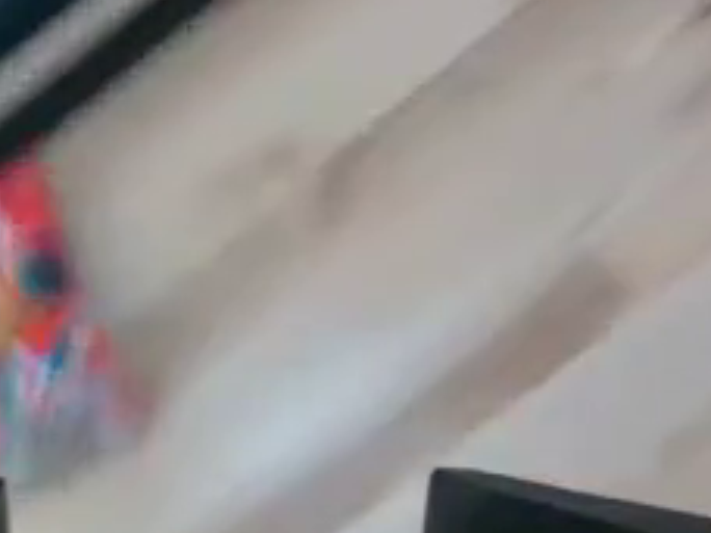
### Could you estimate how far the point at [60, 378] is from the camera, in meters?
0.399 m

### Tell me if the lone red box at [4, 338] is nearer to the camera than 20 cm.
no

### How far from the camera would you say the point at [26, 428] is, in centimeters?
39.0 cm

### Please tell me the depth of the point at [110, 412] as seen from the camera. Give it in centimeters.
41.9 cm

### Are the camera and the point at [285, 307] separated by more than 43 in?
no

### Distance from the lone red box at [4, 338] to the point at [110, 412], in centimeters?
5.6 cm

